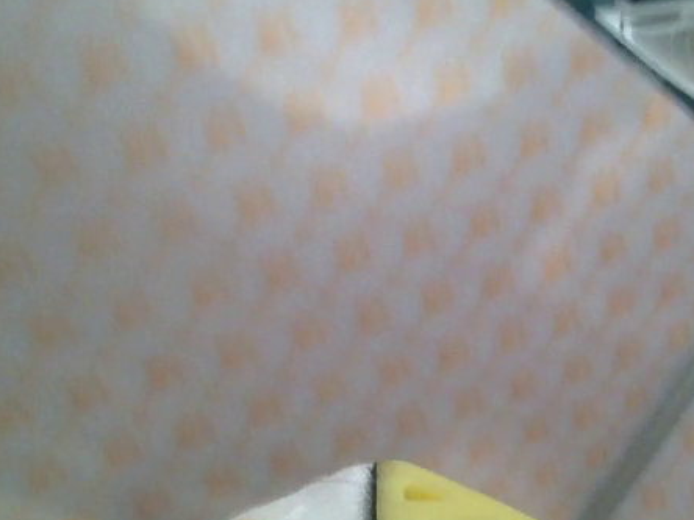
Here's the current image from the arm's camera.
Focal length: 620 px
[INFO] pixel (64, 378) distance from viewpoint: 75.4 cm
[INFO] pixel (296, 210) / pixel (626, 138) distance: 47.2 cm
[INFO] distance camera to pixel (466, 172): 80.3 cm
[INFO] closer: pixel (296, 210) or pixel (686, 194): Pixel (296, 210)
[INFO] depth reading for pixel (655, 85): 83.3 cm
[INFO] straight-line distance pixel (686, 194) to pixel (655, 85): 17.9 cm
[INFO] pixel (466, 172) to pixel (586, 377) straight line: 40.9 cm
